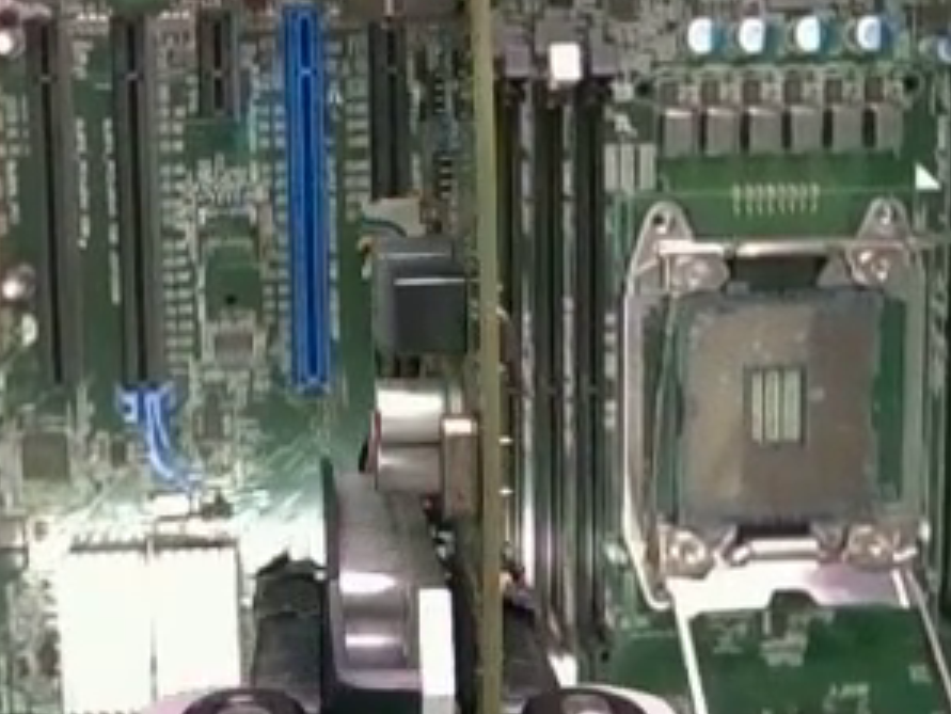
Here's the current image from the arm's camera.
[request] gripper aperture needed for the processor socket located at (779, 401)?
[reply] around 7.7 cm
